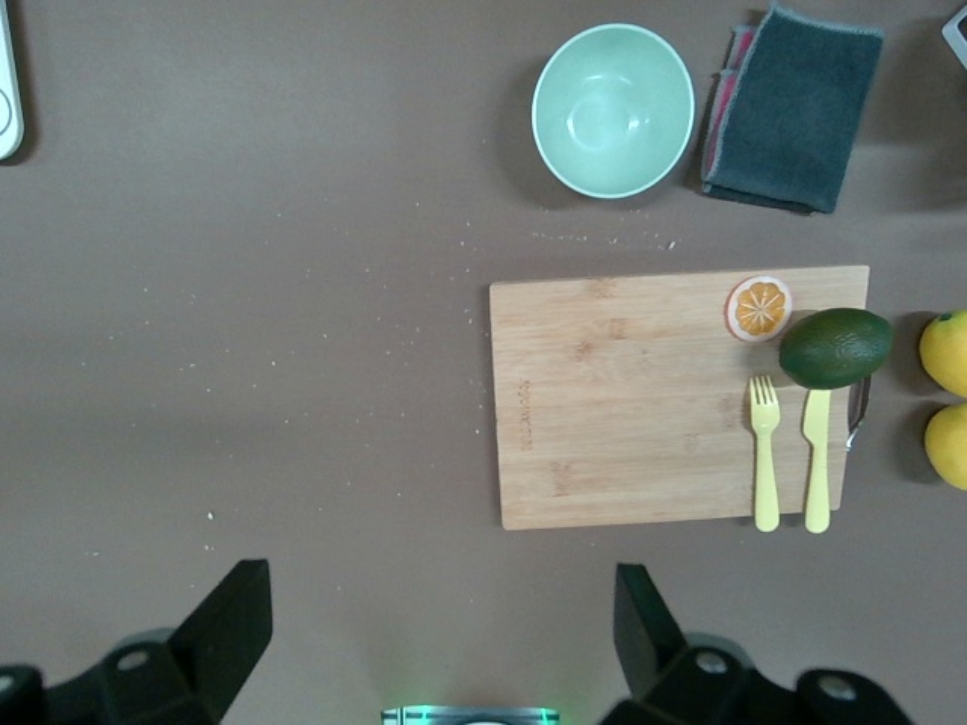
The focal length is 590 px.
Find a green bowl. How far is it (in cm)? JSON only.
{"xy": [612, 109], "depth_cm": 46.2}
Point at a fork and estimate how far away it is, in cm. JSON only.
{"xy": [763, 470], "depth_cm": 54.2}
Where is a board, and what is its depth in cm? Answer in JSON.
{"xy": [679, 394], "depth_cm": 52.5}
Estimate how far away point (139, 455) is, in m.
0.551
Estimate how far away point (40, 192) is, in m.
0.488
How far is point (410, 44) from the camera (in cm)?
46.1
